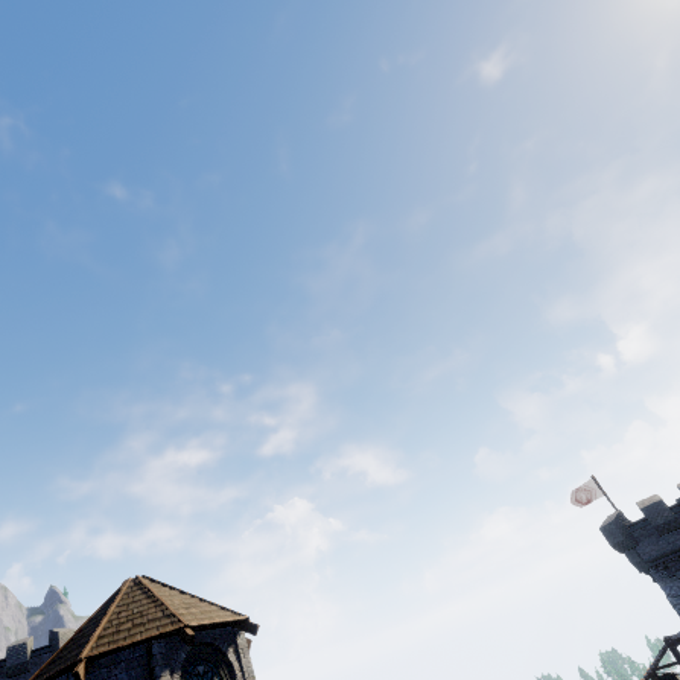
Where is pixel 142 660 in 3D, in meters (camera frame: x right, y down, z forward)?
(-4.89, 7.89, 10.96)

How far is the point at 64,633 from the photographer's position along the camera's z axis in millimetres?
30508

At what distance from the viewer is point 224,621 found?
12.6 m

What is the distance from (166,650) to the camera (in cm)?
1130

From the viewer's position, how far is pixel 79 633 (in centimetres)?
1237

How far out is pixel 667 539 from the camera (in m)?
32.0

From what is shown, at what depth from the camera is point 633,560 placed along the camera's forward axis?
3250cm

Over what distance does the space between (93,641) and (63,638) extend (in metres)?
26.5

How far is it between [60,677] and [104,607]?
7.80 feet

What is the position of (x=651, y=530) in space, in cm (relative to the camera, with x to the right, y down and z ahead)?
(1925, 1227, 3249)

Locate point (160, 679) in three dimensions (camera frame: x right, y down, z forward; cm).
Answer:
(-435, 814, 1073)

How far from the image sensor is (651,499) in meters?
33.1

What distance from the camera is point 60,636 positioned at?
3015cm

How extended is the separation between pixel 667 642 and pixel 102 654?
36949mm

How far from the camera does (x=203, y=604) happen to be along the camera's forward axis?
13526mm

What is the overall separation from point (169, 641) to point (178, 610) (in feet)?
2.79
